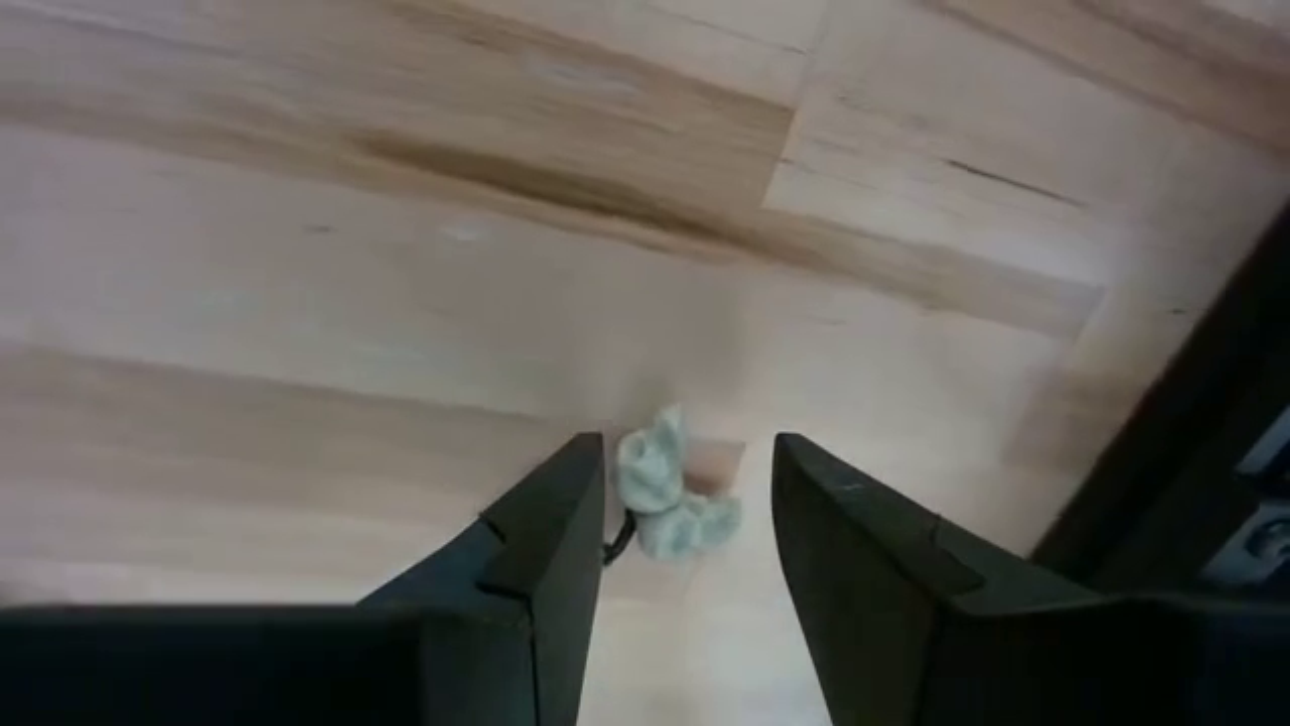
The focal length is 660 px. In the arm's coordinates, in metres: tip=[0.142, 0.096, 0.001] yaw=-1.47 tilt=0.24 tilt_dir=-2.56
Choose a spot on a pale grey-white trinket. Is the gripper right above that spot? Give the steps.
Pale grey-white trinket: at (668, 491)
Going straight down, the gripper lands at: (696, 439)
Gap right in the image ≈ -0.006 m
Gap up in the image ≈ -0.007 m
Image right, in the arm's axes = (cos(yaw), sin(yaw)) = (cos(-1.47), sin(-1.47)) = (0.101, -0.995)
Image up, in the arm's axes = (-sin(yaw), cos(yaw)) = (0.995, 0.101)
Move = gap right · image right + gap up · image up = -0.006 · (0.101, -0.995) + (-0.007) · (0.995, 0.101) = (-0.008, 0.005) m
New position = tip + move = (0.142, 0.096) + (-0.008, 0.005) = (0.134, 0.101) m
Length of the move = √((-0.008)² + 0.005²) = 0.009 m
Lined up (within 0.02 m)? 0.009 < 0.02, so yes
